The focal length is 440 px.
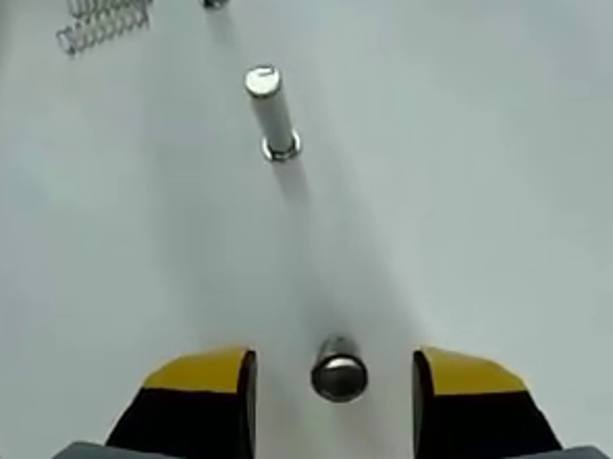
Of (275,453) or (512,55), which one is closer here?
(275,453)

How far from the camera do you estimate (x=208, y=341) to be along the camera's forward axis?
0.567 ft

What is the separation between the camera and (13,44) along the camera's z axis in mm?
214

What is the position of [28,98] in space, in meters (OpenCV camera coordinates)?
(-0.157, -0.067, 0.203)

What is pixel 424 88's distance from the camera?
0.630ft

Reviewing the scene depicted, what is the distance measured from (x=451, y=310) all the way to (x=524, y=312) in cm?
3.3

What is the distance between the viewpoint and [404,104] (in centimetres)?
19.1

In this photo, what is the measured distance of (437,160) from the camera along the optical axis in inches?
7.25

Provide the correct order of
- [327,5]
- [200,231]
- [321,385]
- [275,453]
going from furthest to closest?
[327,5]
[200,231]
[275,453]
[321,385]

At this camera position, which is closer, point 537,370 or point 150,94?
point 537,370

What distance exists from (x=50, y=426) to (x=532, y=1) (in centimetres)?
33.3

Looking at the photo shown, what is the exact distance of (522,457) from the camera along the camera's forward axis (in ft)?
0.207

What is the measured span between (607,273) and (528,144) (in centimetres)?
7.2

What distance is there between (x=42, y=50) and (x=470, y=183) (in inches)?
9.59

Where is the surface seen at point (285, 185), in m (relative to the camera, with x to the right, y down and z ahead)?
(-0.009, -0.018, 0.185)

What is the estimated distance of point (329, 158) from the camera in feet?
0.612

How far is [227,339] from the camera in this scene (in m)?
0.173

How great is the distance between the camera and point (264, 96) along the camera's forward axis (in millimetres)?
135

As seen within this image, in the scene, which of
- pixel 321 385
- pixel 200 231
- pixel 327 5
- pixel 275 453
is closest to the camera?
pixel 321 385

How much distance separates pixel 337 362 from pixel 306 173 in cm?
9.3

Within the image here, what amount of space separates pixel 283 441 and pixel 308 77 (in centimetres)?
15.9

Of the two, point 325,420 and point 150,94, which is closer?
point 325,420

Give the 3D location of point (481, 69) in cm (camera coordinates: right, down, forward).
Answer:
(8.5, -7.6, 19.3)
